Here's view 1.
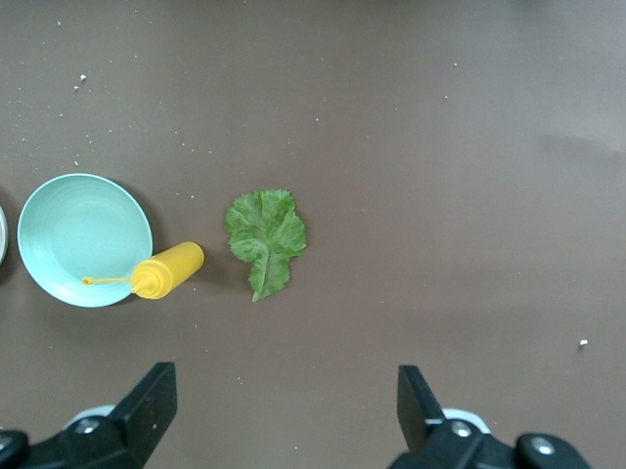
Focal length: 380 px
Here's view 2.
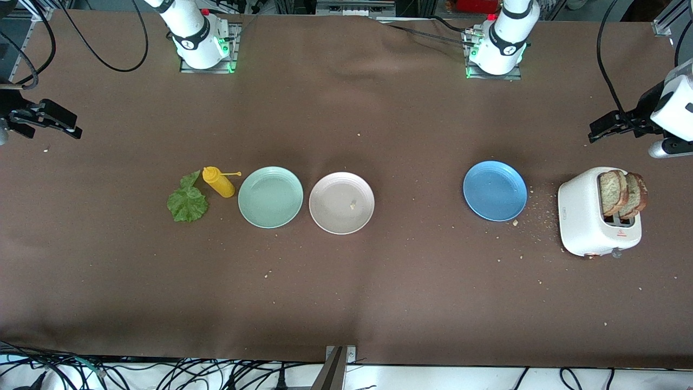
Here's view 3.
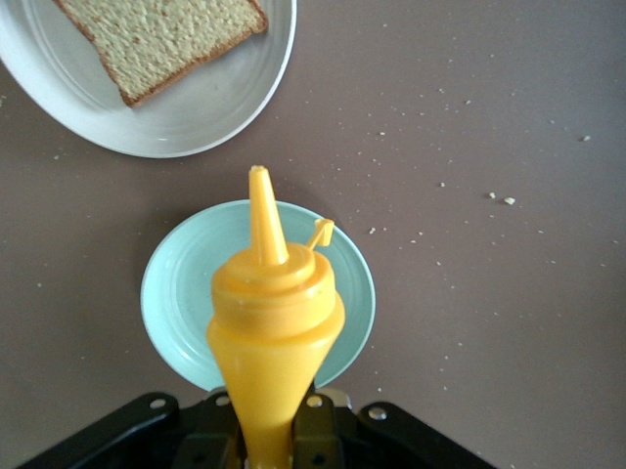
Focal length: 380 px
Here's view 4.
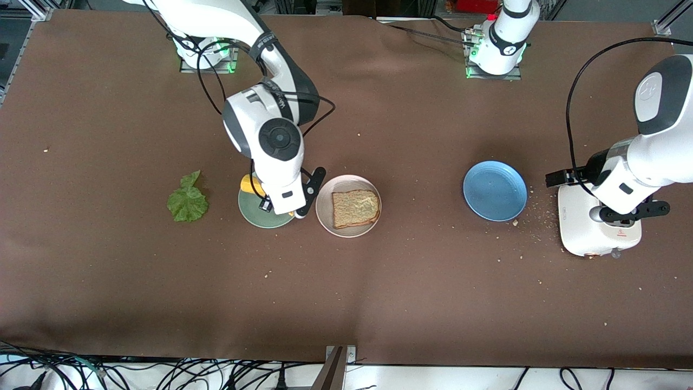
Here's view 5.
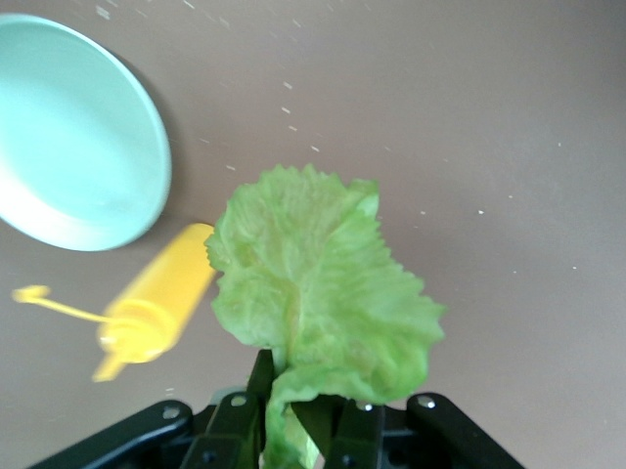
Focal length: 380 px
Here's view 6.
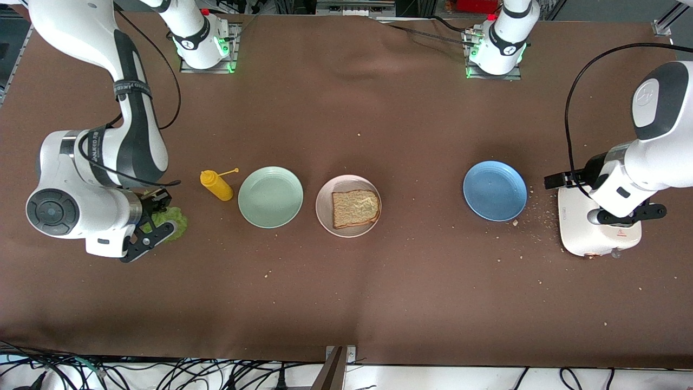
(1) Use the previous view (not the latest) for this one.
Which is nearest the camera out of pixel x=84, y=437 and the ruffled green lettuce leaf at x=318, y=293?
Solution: ruffled green lettuce leaf at x=318, y=293
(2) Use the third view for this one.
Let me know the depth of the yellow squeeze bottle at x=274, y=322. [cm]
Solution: 10.2
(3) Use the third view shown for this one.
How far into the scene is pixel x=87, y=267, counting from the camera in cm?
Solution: 32.9
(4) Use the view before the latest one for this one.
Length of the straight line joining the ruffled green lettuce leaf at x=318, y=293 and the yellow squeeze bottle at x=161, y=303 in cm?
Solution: 18.5
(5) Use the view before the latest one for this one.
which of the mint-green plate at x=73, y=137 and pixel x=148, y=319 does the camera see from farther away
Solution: mint-green plate at x=73, y=137
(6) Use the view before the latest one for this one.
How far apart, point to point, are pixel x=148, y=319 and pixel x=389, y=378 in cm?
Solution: 19.7
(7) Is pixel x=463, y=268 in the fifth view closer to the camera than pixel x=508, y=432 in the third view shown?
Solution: yes
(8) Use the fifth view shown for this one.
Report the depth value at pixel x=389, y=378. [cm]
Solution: 11.9
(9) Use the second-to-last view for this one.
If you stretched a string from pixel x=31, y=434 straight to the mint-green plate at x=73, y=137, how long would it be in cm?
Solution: 45.2
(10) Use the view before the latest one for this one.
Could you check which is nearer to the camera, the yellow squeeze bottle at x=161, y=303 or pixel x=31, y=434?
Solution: yellow squeeze bottle at x=161, y=303
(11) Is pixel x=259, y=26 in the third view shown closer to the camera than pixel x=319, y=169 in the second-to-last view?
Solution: yes
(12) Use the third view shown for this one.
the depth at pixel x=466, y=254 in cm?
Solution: 34.5
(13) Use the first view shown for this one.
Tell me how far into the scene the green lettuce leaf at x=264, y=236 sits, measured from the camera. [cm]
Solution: 55.9
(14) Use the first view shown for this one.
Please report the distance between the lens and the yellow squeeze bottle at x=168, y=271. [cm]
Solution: 44.1
